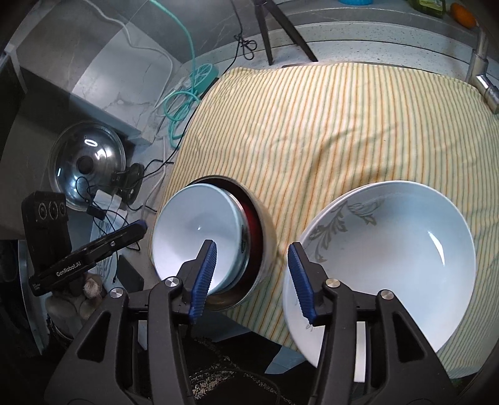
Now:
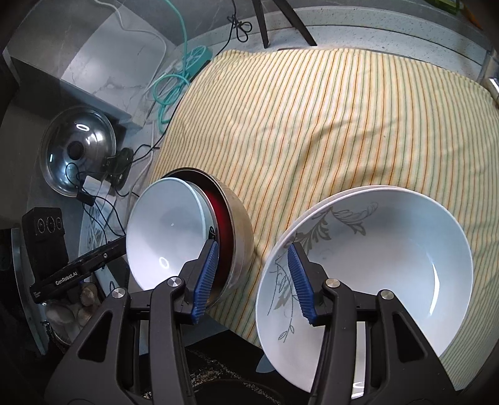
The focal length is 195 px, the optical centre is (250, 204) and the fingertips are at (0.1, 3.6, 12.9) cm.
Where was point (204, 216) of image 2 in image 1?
[237, 219]
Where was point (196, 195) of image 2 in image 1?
[228, 199]
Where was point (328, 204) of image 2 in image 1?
[343, 199]
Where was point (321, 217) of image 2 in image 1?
[337, 211]
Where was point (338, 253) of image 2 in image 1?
[354, 243]
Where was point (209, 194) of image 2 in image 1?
[238, 198]
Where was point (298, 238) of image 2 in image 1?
[319, 231]
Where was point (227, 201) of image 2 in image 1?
[256, 204]
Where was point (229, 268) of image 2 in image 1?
[258, 268]
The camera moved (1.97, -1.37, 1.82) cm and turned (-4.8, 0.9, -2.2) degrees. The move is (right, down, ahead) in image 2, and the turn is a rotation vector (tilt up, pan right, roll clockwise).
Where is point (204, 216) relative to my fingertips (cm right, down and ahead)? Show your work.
In image 1: (237, 219)
Lens distortion: small
Without the rotation = (237, 219) rotated by (4.8, -0.9, 2.2) degrees = (234, 202)
Parallax in x = 234 - 204 = 30 px
Pixels from centre = 234 - 250 = -16 px
Depth = (focal length · move right - pixels from centre · move ahead) / parallax = (195 · 1.97 - (-16) · 1.82) / 30 = (384.15 - (-29.12)) / 30 = 413.27 / 30 = 13.8 cm
Right of the camera ≈ -3.4 cm
Down from the camera ≈ 0.9 cm
Offset = (right, down, depth) - fingertips = (-3.4, 0.9, 13.8) - (0.1, 3.6, 12.9) = (-3.5, -2.7, 0.9) cm
Would the fingertips close on that exact spot? no
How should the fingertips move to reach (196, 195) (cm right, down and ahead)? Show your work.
In image 1: (228, 199)
Lens distortion: small
Without the rotation = (228, 199) rotated by (4.8, -0.9, 2.2) degrees = (225, 182)
Parallax in x = 225 - 196 = 29 px
Pixels from centre = 225 - 250 = -25 px
Depth = (focal length · move right - pixels from centre · move ahead) / parallax = (195 · 1.97 - (-25) · 1.82) / 29 = (384.15 - (-45.5)) / 29 = 429.65 / 29 = 14.8 cm
Right of the camera ≈ -4.2 cm
Down from the camera ≈ -0.8 cm
Offset = (right, down, depth) - fingertips = (-4.2, -0.8, 14.8) - (0.1, 3.6, 12.9) = (-4.3, -4.4, 1.9) cm
Would the fingertips close on that exact spot? no
